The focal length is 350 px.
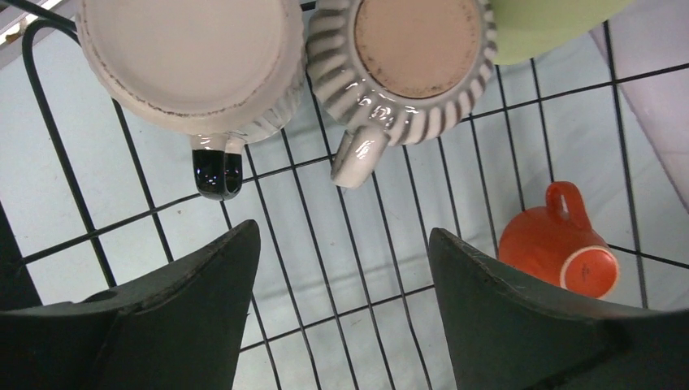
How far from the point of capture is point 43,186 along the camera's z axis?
0.24 metres

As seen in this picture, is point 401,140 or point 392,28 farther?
point 401,140

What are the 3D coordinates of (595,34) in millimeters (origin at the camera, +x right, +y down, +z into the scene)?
(198, -128, 274)

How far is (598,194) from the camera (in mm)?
294

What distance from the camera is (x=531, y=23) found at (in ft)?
0.61

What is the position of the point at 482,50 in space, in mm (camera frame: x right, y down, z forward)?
(65, -70, 167)

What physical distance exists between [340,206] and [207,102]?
0.497 ft

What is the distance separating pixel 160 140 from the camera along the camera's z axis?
247 millimetres

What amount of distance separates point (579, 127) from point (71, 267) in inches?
16.12

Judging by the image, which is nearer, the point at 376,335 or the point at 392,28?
the point at 392,28

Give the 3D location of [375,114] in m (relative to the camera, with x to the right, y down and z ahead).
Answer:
(0.014, -0.040, 0.169)

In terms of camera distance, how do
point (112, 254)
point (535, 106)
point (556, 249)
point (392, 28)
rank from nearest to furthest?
point (392, 28) → point (556, 249) → point (112, 254) → point (535, 106)

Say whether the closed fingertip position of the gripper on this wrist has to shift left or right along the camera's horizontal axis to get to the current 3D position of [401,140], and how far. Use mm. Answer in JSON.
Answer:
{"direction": "right", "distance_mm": 30}

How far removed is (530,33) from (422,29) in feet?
0.26

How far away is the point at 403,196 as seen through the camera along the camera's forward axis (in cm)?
27.4

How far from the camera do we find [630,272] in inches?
11.98

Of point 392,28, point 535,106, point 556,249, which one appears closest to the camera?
point 392,28

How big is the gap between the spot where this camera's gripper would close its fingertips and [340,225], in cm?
12.2

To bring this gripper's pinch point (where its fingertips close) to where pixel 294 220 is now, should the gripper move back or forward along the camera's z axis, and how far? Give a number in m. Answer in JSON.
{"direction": "forward", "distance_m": 0.118}

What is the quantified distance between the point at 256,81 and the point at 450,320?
0.371ft

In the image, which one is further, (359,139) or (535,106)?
(535,106)

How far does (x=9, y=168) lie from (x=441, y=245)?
11.52 inches

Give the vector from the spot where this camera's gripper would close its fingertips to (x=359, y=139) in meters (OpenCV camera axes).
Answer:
(0.008, -0.047, 0.029)

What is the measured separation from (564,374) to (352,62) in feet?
0.46

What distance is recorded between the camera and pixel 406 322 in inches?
11.31

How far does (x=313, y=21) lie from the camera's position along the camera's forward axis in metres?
0.17

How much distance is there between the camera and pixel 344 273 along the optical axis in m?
0.28
